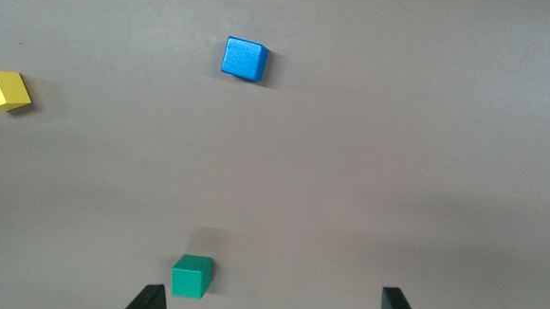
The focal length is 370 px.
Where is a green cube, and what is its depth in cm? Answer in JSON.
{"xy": [192, 270], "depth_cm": 56.9}
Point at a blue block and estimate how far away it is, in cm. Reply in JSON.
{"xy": [246, 57], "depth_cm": 49.9}
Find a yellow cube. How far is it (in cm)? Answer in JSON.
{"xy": [11, 94], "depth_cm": 55.1}
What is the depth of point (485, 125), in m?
0.55
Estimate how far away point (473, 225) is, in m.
0.57
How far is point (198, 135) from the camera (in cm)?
57.7
